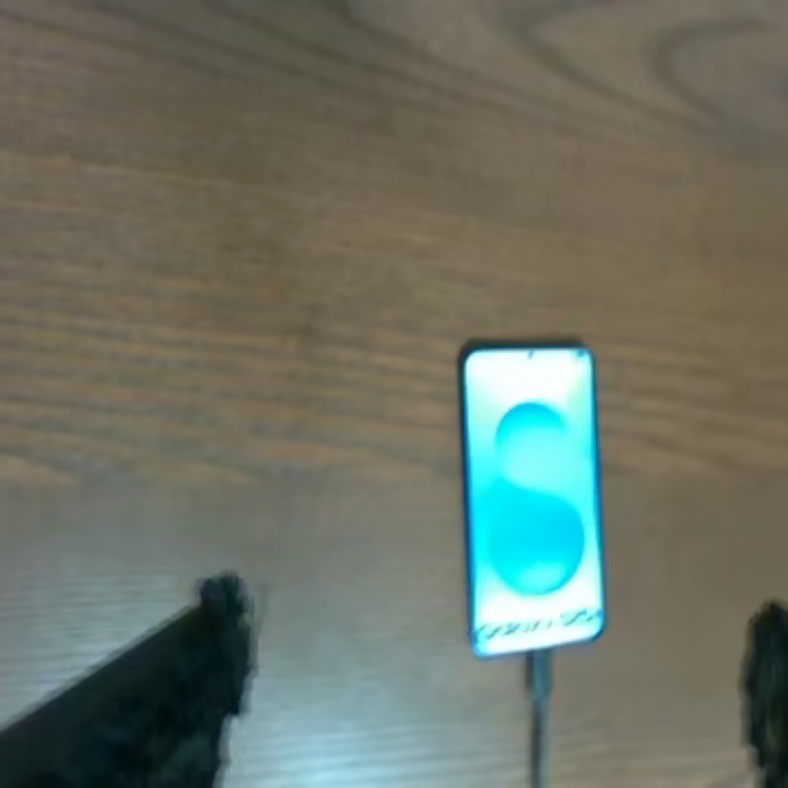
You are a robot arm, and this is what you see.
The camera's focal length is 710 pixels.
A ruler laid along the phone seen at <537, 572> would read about 15.9 centimeters.
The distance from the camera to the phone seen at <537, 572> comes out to 37.1 centimeters.
